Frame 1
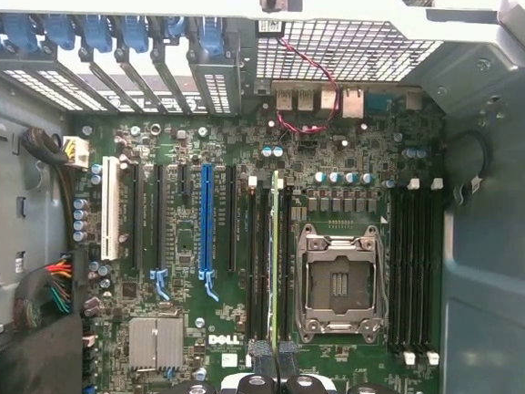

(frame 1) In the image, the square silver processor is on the left.
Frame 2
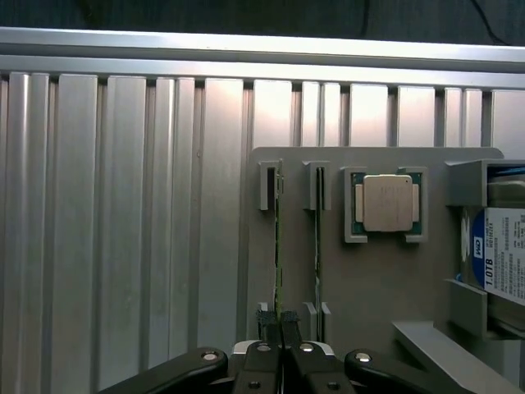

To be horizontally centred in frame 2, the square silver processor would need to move left.
